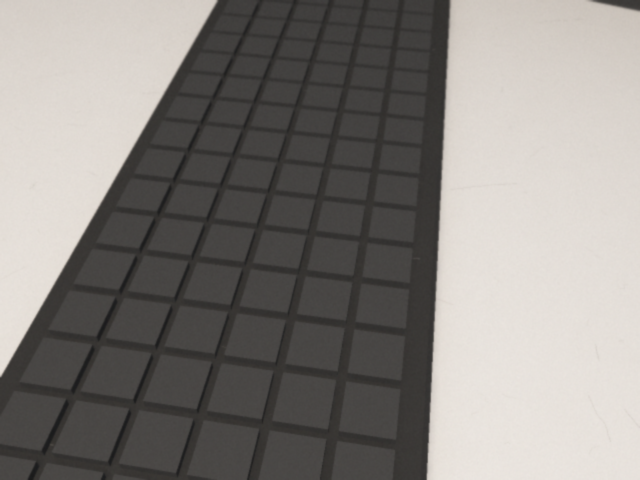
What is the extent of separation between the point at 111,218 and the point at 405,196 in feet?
0.361

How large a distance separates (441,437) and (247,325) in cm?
6.9

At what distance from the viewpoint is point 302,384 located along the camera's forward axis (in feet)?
0.627

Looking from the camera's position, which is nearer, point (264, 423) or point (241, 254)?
point (264, 423)

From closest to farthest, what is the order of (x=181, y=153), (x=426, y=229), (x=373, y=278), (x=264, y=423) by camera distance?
(x=264, y=423) → (x=373, y=278) → (x=426, y=229) → (x=181, y=153)

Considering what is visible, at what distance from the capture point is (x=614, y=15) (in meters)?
0.382

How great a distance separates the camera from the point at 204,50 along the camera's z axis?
12.62 inches

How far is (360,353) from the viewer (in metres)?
0.199

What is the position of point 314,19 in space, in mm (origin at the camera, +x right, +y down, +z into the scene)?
(-3, -116, 341)

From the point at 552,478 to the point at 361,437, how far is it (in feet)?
0.192

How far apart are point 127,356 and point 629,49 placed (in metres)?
0.311

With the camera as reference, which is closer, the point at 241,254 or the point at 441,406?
the point at 441,406

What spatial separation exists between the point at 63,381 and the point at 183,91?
151 millimetres

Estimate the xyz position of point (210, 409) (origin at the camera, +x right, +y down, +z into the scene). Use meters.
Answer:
(-0.031, 0.048, 0.185)

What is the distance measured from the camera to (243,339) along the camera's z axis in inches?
7.95

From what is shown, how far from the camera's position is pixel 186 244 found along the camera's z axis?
229 millimetres

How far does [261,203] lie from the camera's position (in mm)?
244

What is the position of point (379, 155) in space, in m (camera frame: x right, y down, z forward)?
(0.025, -0.035, 0.269)

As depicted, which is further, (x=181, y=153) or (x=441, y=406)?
(x=181, y=153)

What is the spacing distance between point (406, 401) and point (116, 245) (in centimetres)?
11.4

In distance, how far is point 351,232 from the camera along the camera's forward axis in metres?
0.234

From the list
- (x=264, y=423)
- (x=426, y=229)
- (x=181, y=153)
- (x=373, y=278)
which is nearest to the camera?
(x=264, y=423)

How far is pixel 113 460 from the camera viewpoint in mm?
178
